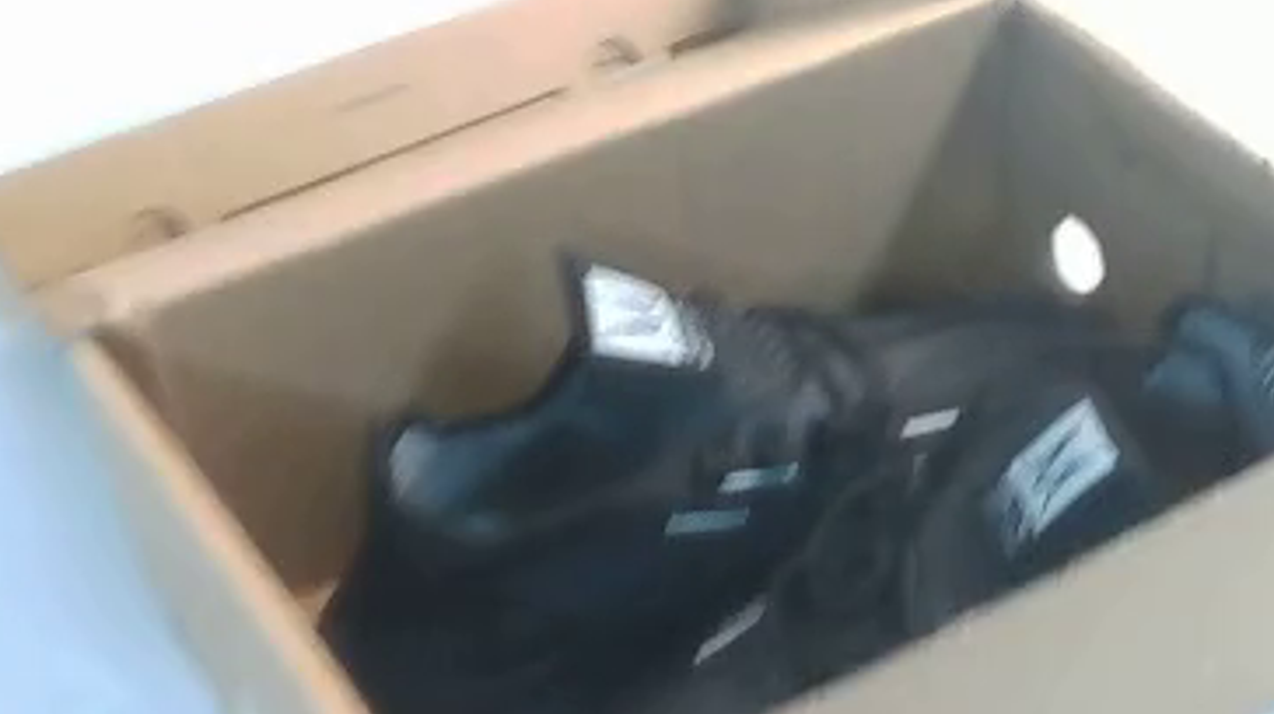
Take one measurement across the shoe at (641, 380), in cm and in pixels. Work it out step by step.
Real size: about 10.2 cm
Edges: (564, 273), (776, 569)
Size in the image = sqrt((776 - 564)^2 + (569 - 273)^2) = 364 px
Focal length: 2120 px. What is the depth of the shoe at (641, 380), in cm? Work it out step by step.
Distance = focal length * real size / size in the image = 2120 * 10.2 / 364 = 59.4 cm
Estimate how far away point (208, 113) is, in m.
0.75
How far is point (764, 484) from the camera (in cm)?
59.2
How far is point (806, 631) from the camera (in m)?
0.57
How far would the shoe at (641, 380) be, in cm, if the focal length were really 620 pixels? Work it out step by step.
Distance = focal length * real size / size in the image = 620 * 10.2 / 364 = 17.4 cm
